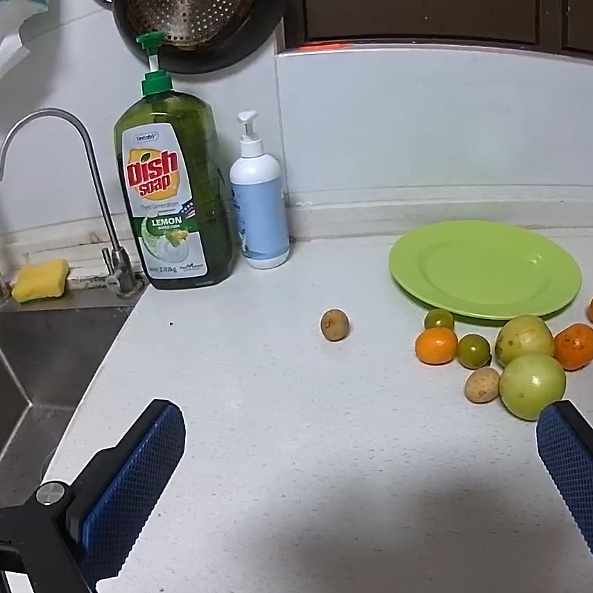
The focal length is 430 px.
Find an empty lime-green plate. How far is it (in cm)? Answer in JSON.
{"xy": [485, 270], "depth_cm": 48.2}
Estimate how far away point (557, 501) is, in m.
0.233
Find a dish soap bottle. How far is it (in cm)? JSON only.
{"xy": [172, 200], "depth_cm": 41.9}
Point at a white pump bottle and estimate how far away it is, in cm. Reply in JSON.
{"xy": [260, 200], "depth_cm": 46.5}
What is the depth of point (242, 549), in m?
0.217
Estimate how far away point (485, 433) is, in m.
0.291
